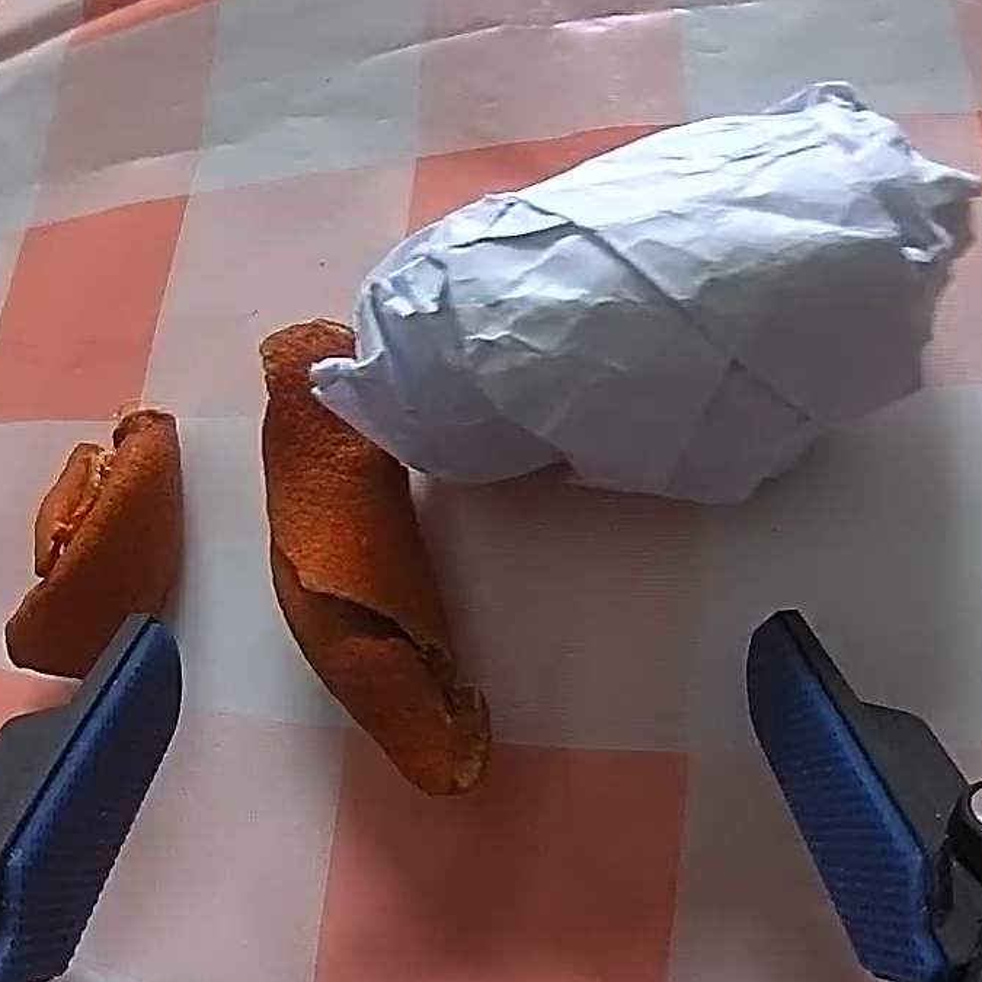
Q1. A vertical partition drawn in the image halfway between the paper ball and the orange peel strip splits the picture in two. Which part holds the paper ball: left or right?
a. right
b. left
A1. a. right

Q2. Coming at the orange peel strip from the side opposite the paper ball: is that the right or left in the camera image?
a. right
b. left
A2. b. left

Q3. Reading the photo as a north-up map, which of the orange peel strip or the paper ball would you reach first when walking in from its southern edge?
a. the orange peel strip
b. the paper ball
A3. a. the orange peel strip

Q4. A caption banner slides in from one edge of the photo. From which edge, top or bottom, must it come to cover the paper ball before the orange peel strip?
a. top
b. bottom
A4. a. top

